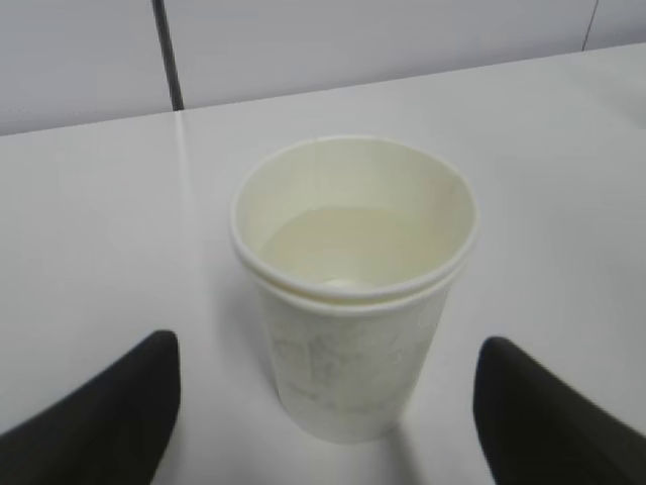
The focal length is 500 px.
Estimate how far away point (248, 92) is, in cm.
39.0
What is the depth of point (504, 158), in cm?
31.7
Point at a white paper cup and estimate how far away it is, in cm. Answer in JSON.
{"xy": [353, 227], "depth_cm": 18.1}
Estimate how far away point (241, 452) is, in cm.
16.7
